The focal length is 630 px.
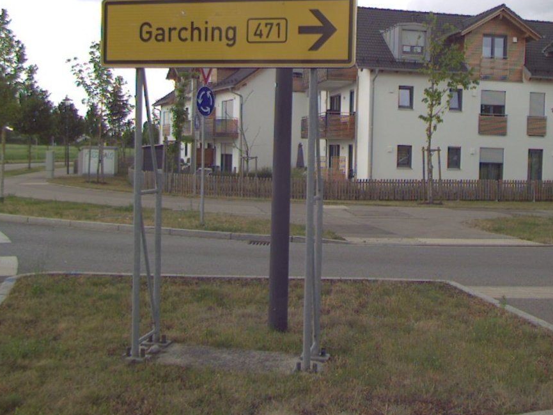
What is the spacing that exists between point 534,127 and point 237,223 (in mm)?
25259

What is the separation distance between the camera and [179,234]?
445 inches

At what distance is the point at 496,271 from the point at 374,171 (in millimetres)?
23247

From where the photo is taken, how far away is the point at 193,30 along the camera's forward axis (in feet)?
13.5

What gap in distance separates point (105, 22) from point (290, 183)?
888 inches

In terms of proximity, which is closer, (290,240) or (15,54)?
(290,240)

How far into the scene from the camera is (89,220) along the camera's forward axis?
12.6 m

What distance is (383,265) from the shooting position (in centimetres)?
868

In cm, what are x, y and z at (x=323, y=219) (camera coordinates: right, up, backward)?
(112, -27, -1489)

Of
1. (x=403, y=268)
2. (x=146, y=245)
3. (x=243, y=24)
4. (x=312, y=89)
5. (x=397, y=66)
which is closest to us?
(x=243, y=24)

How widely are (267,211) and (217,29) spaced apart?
13.3 metres

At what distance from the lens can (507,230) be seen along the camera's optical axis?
1351cm

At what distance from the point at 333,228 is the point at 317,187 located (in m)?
14.0

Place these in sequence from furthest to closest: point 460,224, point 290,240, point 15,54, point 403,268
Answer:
point 15,54
point 460,224
point 290,240
point 403,268

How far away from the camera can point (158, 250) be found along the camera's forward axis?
9.42 m

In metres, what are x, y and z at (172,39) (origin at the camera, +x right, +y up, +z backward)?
(-0.69, 1.07, -4.13)

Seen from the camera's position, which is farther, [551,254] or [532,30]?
[532,30]

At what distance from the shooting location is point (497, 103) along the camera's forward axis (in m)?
32.4

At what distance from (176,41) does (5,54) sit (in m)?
15.7

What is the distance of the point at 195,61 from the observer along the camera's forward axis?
4.13 metres

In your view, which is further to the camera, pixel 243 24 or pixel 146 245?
pixel 146 245

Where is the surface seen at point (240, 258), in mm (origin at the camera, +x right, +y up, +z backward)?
(-504, -676, -8949)

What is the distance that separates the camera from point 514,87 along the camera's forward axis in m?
32.4
